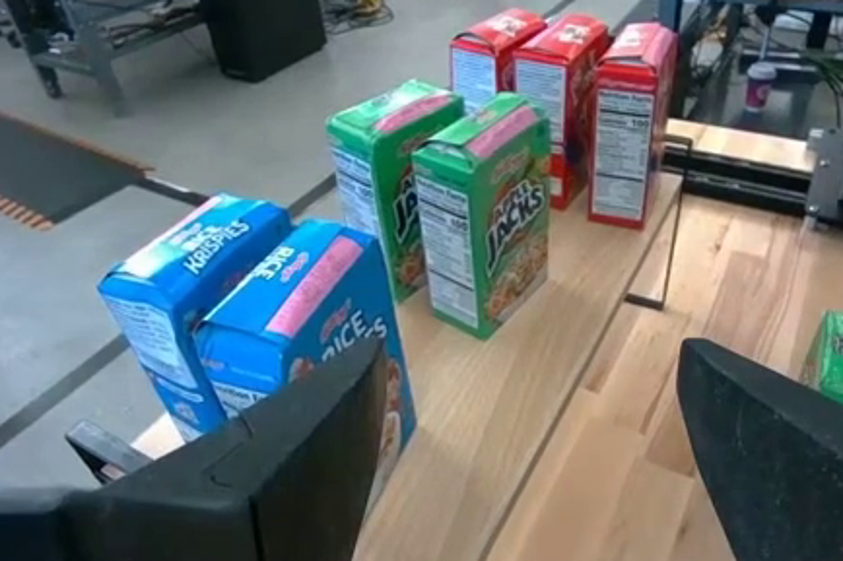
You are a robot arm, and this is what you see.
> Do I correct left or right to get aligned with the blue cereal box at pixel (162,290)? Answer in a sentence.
With the gripper as reference, the blue cereal box at pixel (162,290) sits to the left.
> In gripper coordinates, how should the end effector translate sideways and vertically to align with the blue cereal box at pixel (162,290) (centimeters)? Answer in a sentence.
In the gripper's own frame, pointing the fingers straight at the blue cereal box at pixel (162,290) calls for a shift of 13.3 centimeters left and 3.7 centimeters down.
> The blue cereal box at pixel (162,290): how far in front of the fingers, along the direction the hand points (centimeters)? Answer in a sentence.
Depth-wise, along the approach, the blue cereal box at pixel (162,290) lies in front of the fingers by 12.3 centimeters.
